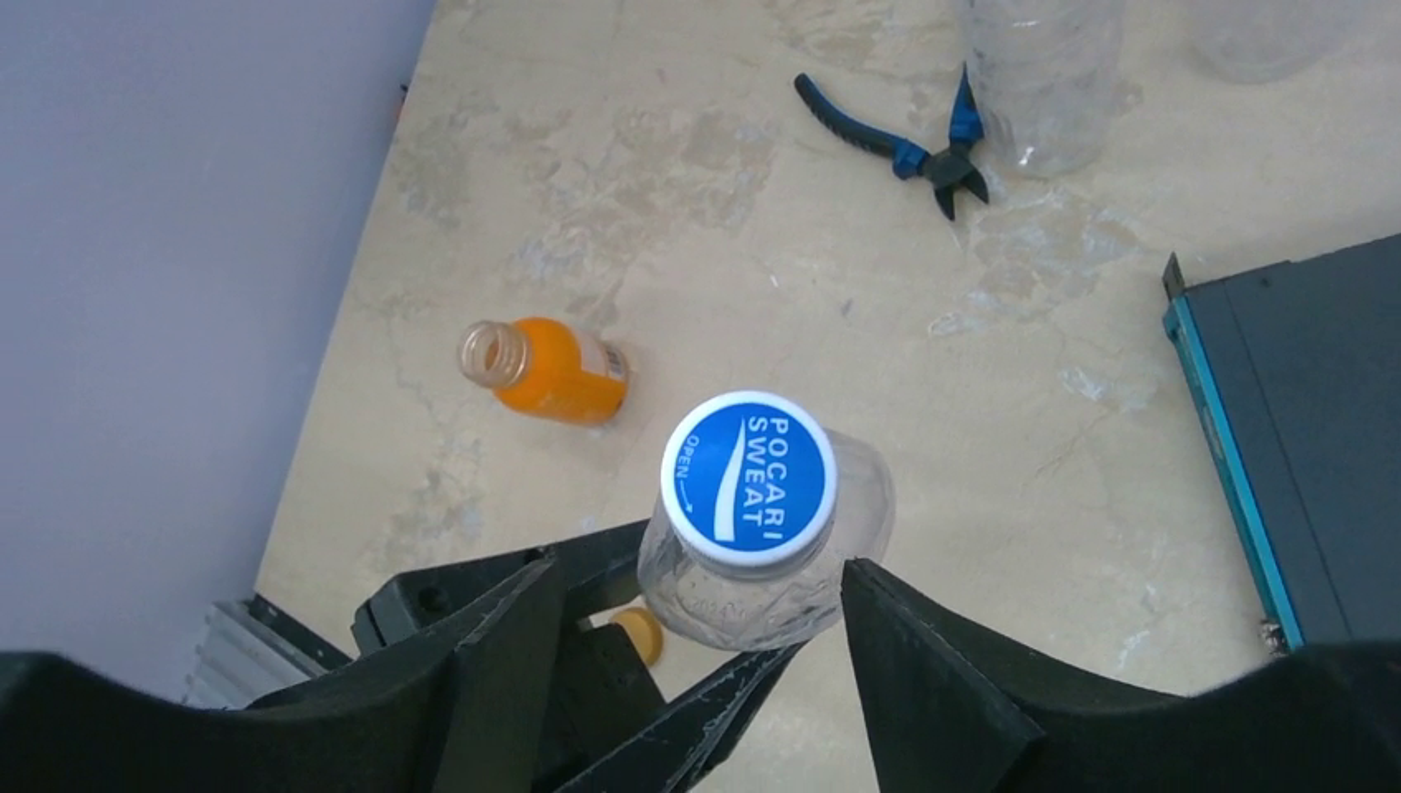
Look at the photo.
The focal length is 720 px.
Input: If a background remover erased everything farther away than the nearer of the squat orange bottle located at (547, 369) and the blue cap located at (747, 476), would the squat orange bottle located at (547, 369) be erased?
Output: Yes
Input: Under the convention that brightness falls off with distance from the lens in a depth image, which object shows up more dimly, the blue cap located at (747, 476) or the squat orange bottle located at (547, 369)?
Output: The squat orange bottle
